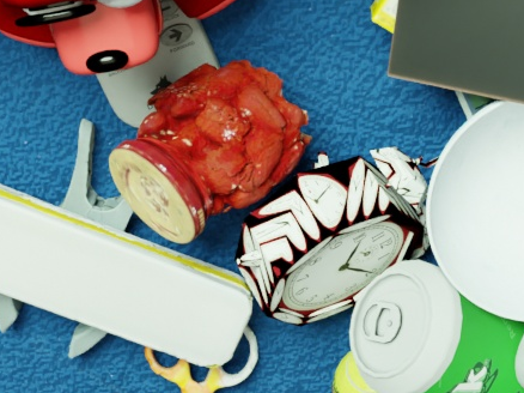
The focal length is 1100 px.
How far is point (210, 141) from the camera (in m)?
0.623
